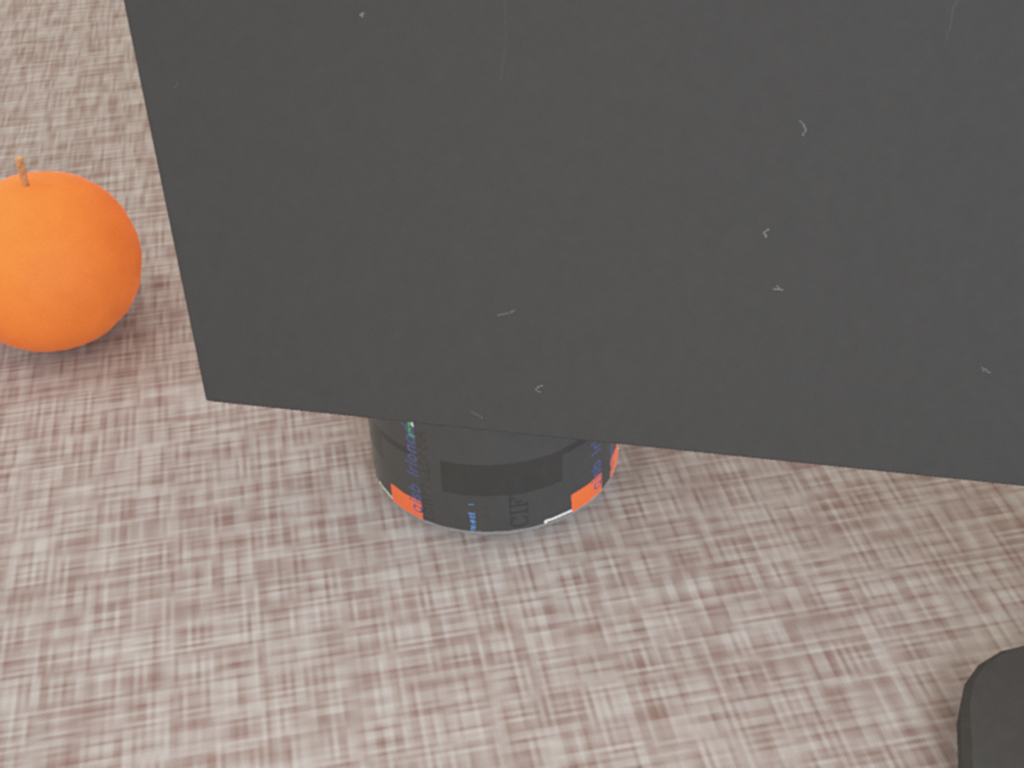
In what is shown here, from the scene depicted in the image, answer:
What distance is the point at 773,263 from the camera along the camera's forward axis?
21.0 centimetres

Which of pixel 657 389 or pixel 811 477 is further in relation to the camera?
pixel 811 477

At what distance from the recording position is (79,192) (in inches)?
18.65

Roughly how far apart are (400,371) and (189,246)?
4.0 cm

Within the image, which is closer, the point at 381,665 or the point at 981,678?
the point at 981,678

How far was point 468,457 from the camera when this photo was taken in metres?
0.390

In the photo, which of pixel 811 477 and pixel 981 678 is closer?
pixel 981 678

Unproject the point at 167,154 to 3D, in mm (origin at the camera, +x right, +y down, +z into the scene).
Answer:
(-53, -35, 222)

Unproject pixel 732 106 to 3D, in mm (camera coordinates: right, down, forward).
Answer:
(30, -38, 197)

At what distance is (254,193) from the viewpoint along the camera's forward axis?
0.223 metres

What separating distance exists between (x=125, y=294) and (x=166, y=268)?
0.057 meters

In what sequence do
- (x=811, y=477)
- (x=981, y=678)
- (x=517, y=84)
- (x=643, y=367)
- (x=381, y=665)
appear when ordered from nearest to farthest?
(x=517, y=84) < (x=643, y=367) < (x=981, y=678) < (x=381, y=665) < (x=811, y=477)

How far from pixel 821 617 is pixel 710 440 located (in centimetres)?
16.5

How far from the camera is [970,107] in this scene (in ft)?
0.624

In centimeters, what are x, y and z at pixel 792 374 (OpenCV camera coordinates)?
(4.3, -0.1, 22.1)

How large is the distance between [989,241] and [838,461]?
0.045 metres

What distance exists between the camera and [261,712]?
36.2 centimetres

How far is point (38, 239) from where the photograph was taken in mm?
459

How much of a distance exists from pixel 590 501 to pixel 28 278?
7.65 inches

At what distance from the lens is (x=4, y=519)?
42.6 cm

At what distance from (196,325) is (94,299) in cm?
24.5

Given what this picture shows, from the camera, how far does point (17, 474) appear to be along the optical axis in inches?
17.42

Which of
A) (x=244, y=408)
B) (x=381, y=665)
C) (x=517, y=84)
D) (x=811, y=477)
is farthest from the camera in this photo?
(x=244, y=408)
